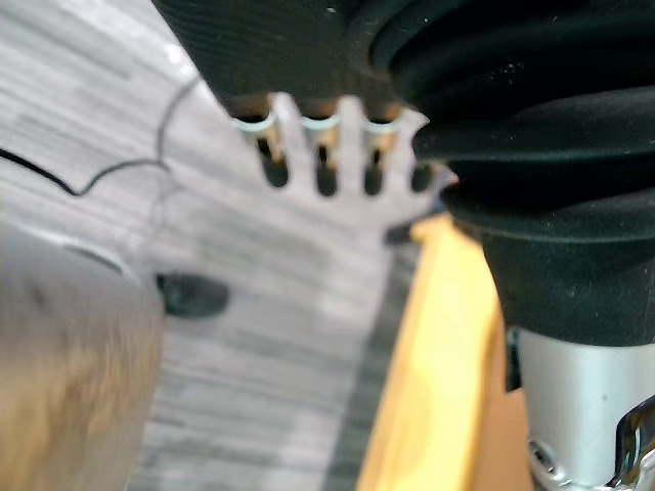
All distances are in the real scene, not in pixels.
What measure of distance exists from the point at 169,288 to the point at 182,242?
0.078 meters

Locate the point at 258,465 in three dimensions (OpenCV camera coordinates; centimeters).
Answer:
(-13.3, 36.7, 53.1)

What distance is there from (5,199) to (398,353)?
0.610 m

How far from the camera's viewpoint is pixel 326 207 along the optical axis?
64.6cm

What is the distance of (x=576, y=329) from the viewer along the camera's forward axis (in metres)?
0.055

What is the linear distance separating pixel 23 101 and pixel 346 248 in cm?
56.1

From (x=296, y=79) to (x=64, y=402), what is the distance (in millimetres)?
124

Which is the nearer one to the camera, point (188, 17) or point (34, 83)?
point (188, 17)

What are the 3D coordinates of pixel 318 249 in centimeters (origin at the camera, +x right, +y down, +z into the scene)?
(-3.4, -1.0, 62.8)

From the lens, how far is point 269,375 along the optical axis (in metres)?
0.556

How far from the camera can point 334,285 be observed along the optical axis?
634 millimetres

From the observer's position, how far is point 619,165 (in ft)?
0.145

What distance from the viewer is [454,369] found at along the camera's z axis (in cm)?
50.1

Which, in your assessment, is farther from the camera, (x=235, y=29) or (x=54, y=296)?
(x=54, y=296)

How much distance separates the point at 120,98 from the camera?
0.491 meters

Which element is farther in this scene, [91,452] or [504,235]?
[91,452]

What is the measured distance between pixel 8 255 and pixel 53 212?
452 mm

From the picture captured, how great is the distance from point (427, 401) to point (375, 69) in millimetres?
500

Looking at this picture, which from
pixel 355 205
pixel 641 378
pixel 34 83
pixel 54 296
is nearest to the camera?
pixel 641 378

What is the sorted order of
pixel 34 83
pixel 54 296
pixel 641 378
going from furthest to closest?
pixel 34 83 → pixel 54 296 → pixel 641 378

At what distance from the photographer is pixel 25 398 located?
0.081 meters

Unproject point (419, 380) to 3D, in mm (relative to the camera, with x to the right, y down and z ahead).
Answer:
(128, 194, 472)

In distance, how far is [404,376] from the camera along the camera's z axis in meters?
0.470
